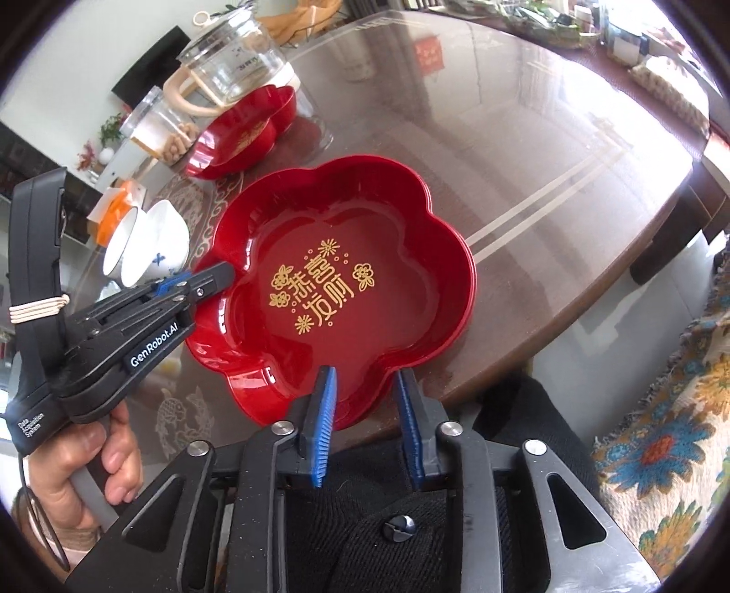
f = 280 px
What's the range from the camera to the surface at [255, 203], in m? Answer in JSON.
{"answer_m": 0.198}
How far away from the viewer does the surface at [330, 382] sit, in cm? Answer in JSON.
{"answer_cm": 10.7}
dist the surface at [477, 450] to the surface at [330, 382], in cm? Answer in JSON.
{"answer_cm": 6.2}
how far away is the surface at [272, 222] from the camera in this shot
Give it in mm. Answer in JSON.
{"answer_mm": 210}
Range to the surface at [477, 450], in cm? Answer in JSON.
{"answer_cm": 6.4}
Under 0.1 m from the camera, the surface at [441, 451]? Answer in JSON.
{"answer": true}
